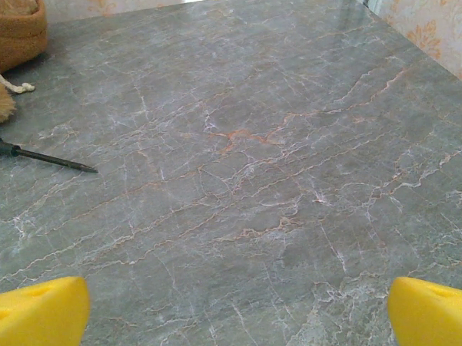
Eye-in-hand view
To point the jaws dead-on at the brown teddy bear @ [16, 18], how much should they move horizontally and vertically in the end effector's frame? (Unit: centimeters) It's 19.9 centimeters left and 8.5 centimeters up in the gripper's frame.
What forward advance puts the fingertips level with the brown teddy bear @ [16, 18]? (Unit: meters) About 0.235 meters.
